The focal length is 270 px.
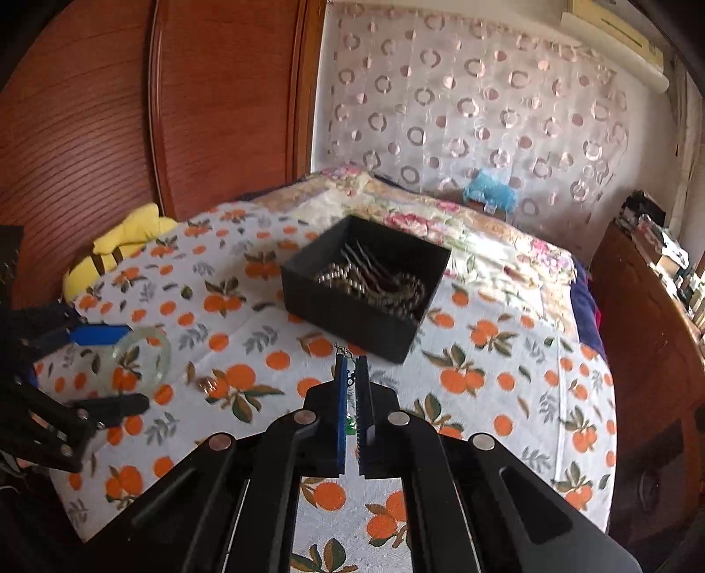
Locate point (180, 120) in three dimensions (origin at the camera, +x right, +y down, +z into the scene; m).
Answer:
(-0.564, -0.583, 0.623)

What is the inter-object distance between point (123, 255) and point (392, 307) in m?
0.642

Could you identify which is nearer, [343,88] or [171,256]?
[171,256]

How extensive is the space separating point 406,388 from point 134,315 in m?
0.301

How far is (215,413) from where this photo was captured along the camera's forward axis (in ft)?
0.594

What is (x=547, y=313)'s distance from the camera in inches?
29.32

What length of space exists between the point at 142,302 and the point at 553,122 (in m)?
2.187

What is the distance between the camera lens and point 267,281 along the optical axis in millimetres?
299

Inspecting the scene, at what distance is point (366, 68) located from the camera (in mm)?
1513

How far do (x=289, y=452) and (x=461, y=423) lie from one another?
7.08 inches

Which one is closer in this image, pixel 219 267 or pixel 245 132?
pixel 219 267

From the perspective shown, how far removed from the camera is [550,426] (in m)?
0.185

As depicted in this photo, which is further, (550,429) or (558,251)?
(558,251)

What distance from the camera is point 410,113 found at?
1.614 meters

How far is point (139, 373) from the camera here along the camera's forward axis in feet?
0.622

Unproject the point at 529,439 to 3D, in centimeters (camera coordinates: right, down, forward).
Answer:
(15.9, 12.7, 17.8)

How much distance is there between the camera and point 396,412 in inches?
3.15
